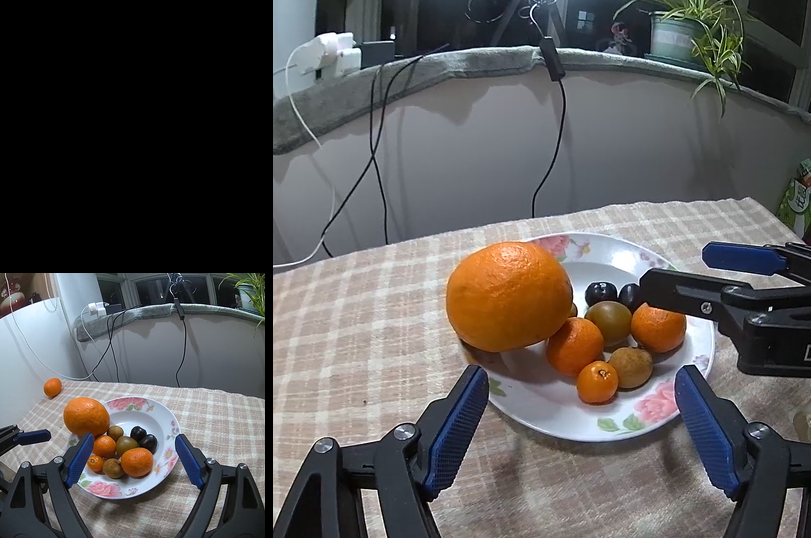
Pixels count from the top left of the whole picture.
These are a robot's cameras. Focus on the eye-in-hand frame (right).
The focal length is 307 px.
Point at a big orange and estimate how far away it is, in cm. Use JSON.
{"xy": [509, 297], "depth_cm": 14.3}
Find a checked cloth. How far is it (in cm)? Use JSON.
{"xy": [339, 332], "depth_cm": 20.2}
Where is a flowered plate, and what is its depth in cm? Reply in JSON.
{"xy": [628, 257], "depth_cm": 26.6}
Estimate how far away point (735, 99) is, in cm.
47.6
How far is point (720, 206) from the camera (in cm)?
43.5
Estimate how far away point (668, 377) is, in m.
0.189
